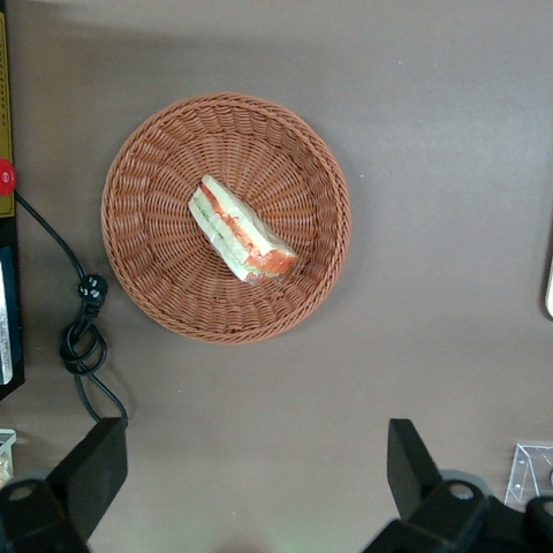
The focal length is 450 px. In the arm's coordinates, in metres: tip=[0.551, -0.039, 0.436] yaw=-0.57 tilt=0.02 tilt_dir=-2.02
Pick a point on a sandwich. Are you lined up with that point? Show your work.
Sandwich: pixel (241, 230)
Where the gripper would land: (280, 269)
Error right in the picture ≈ -0.040 m
Error up in the picture ≈ 0.047 m
Picture right, in the arm's axes = (cos(yaw), sin(yaw)) = (cos(-0.57), sin(-0.57)) = (0.842, -0.540)
Picture up, in the arm's axes = (-sin(yaw), cos(yaw)) = (0.540, 0.842)
Move = error right · picture right + error up · picture up = -0.040 · (0.842, -0.540) + 0.047 · (0.540, 0.842) = (-0.008, 0.061) m
Goal = tip + move = (0.551, -0.039) + (-0.008, 0.061) = (0.543, 0.022) m
Distance to move = √((-0.008)² + 0.061²) = 0.062 m
Lined up (within 0.02 m)? 0.062 ≥ 0.02, so no
